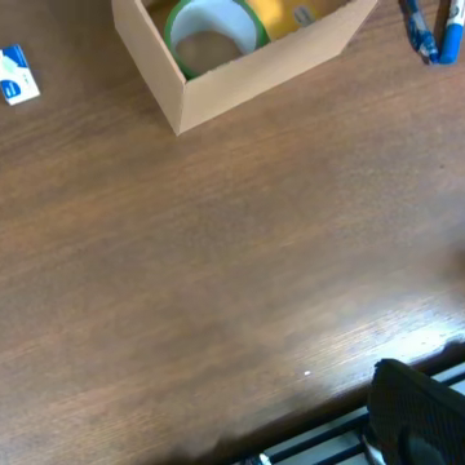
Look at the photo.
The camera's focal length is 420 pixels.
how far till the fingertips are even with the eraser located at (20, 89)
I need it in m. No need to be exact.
0.35 metres
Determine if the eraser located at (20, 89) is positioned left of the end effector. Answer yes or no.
yes
